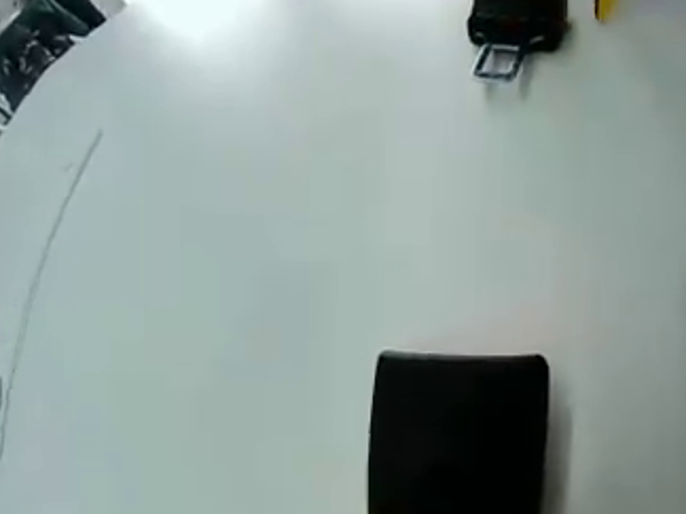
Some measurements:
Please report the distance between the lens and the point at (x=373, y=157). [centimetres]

21.4 cm

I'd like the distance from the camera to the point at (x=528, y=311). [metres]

0.149 m

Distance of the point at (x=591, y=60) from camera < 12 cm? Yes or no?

no

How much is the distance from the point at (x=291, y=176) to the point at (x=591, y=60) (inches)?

6.7 in

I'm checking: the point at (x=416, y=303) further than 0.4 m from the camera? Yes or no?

no

